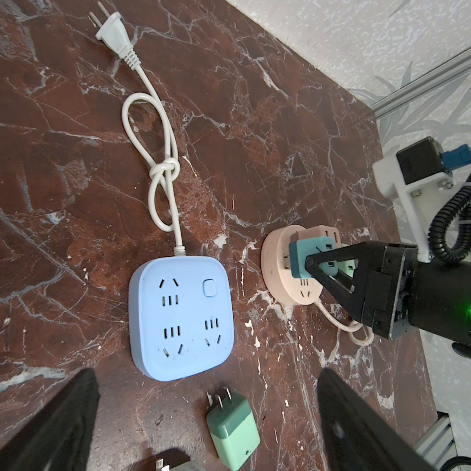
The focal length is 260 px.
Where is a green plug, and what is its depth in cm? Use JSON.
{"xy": [232, 426], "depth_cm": 24.7}
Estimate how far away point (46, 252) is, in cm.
21.2
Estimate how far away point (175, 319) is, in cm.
23.2
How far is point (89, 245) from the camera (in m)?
0.23
